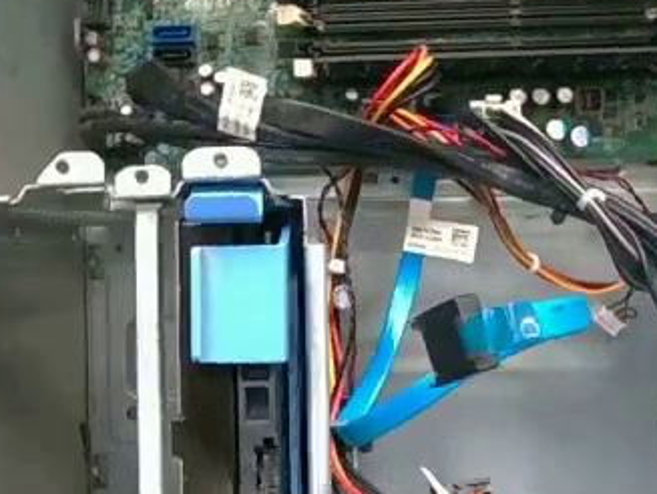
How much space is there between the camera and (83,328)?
0.32m

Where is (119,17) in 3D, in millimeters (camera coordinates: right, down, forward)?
(-85, -93, 319)

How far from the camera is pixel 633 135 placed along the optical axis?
12.46 inches

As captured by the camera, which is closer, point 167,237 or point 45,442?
point 167,237

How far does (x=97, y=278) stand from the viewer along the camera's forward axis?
33.4 centimetres

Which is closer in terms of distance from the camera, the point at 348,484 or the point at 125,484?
the point at 348,484

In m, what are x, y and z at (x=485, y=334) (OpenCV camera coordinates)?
(0.043, 0.024, 0.224)

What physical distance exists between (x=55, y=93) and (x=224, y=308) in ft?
0.49

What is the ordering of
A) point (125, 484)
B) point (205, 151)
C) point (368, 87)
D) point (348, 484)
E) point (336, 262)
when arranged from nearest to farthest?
point (205, 151), point (348, 484), point (336, 262), point (368, 87), point (125, 484)

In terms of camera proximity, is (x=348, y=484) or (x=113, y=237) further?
(x=113, y=237)

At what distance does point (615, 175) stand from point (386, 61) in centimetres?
10.5

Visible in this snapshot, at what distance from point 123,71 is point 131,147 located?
32mm

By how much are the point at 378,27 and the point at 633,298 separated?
0.15 meters

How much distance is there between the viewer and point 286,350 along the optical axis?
0.589ft

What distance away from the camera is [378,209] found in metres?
0.33

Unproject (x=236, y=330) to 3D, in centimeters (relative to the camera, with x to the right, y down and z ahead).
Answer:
(-2.1, 1.9, 17.8)

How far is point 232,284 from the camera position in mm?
178

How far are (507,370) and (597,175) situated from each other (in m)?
0.09

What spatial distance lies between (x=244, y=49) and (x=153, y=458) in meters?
0.19

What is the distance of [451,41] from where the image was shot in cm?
30.8

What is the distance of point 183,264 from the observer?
0.596ft

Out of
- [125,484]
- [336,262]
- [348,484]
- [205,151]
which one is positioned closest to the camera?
[205,151]

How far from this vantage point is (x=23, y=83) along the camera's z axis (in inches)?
10.01
